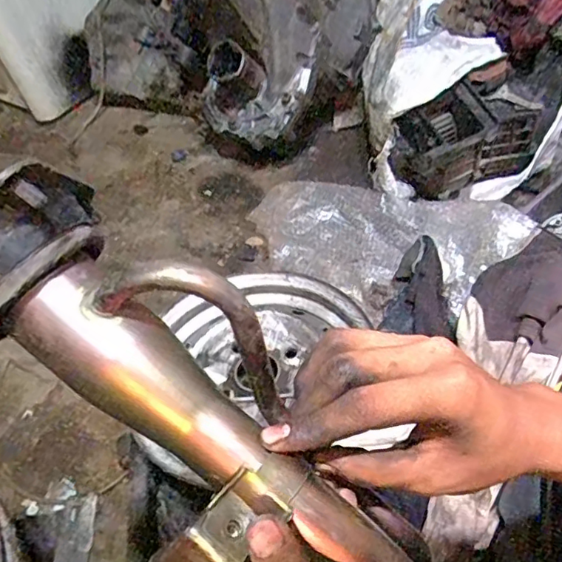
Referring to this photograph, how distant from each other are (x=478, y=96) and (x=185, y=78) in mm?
654

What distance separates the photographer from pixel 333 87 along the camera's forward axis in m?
1.257

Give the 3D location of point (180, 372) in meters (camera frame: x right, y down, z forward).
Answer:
(-0.043, 0.042, 0.257)

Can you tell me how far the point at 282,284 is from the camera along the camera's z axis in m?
0.905

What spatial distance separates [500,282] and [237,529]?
729mm

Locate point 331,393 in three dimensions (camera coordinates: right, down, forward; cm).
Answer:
(2.6, 5.4, 25.6)

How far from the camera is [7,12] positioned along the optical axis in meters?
1.294

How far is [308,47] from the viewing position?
112.8 cm

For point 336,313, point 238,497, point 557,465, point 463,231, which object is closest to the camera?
point 238,497

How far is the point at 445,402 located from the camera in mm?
240

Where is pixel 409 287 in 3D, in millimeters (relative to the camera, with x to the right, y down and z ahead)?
(241, 14, 985)

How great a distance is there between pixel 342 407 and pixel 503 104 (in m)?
0.949

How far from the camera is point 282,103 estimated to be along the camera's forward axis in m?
1.149

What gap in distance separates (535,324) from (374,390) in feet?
2.212

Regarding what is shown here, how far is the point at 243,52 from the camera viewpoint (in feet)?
3.660

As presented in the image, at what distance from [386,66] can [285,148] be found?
26.8 cm

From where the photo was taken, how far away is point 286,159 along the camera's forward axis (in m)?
1.292

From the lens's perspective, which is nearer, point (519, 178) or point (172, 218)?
point (519, 178)

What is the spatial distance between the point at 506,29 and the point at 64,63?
0.996m

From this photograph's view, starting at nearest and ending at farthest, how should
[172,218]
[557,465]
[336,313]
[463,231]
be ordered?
1. [557,465]
2. [336,313]
3. [463,231]
4. [172,218]

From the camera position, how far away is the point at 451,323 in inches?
36.98

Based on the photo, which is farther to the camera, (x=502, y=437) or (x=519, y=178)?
(x=519, y=178)

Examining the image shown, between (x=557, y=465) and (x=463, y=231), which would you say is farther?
(x=463, y=231)
